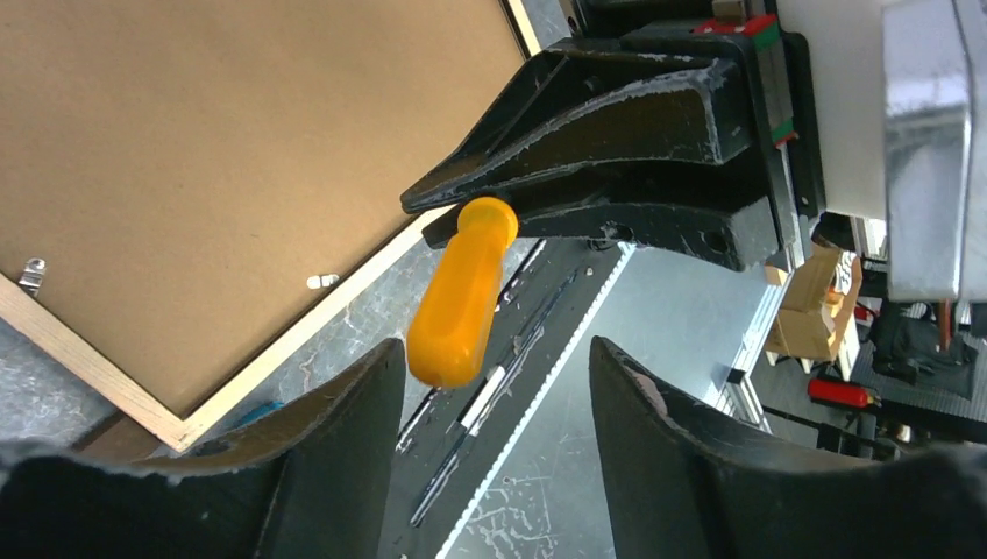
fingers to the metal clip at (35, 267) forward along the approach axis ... 0.10 m
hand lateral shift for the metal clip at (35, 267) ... left: 0.25 m
